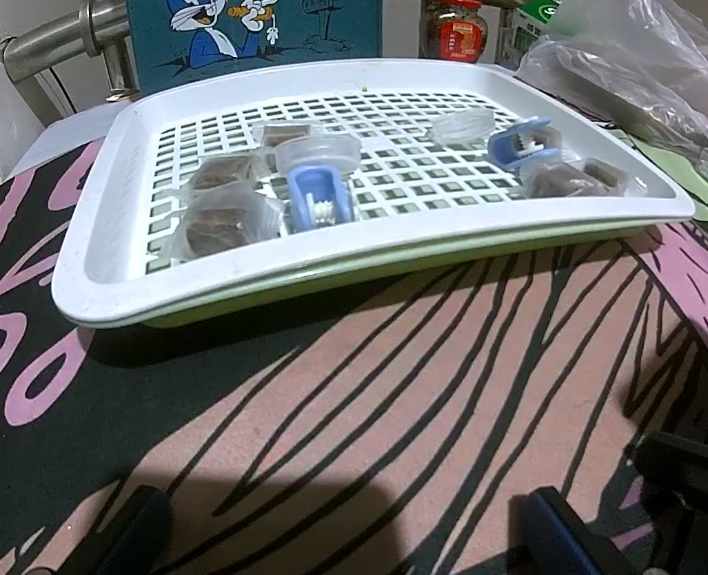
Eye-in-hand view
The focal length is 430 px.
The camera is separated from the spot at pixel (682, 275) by 19.1 cm.
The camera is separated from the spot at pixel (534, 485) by 10.9 cm.
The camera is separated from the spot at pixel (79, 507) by 9.9 cm.
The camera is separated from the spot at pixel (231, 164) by 19.1 cm.
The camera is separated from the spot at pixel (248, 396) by 13.3 cm.
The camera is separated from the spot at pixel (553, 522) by 7.9 cm.
